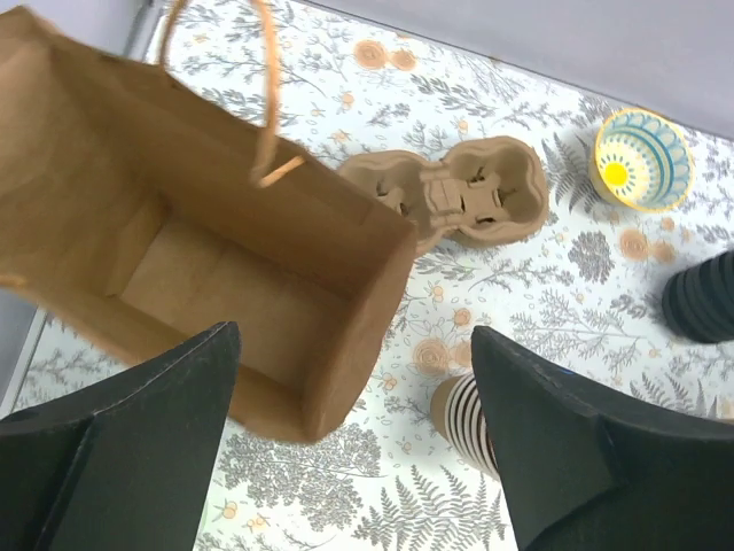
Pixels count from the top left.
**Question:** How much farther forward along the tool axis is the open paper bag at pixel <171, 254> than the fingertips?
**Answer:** 221 millimeters.

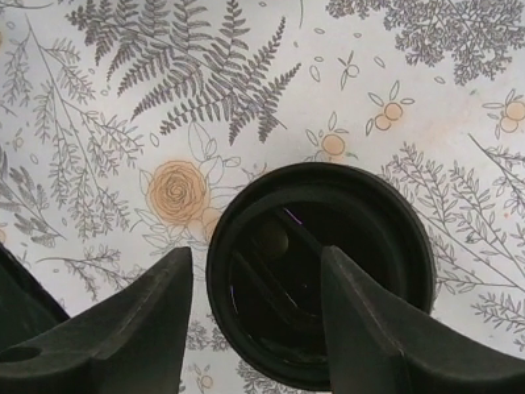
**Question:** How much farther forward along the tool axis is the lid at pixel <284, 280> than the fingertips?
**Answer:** 18 millimeters.

